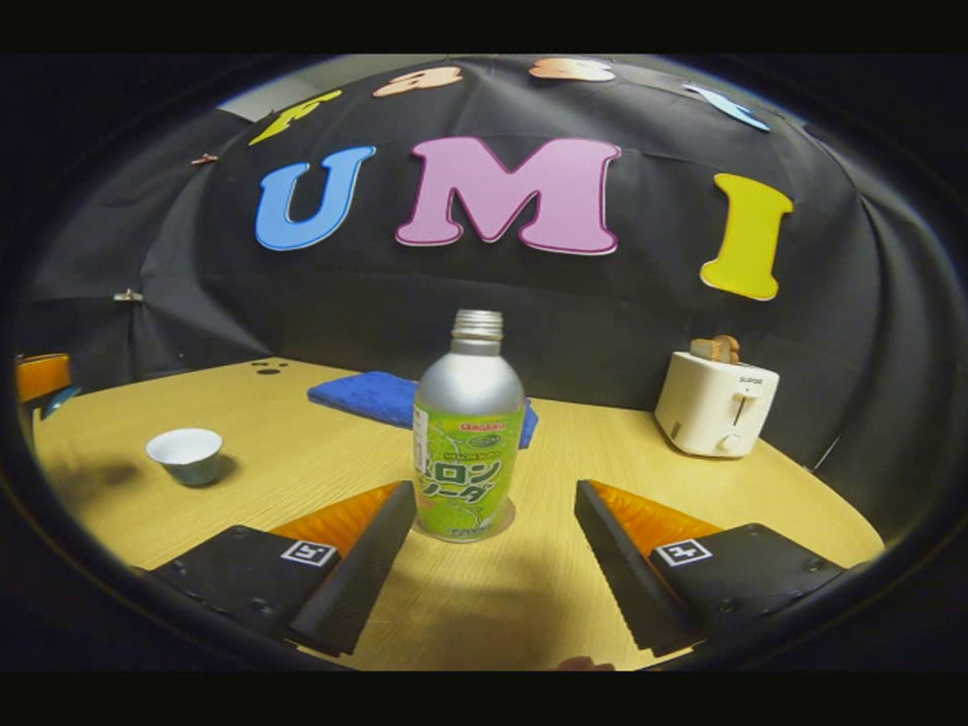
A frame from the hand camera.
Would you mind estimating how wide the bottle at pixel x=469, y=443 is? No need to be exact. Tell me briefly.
roughly 0.06 m
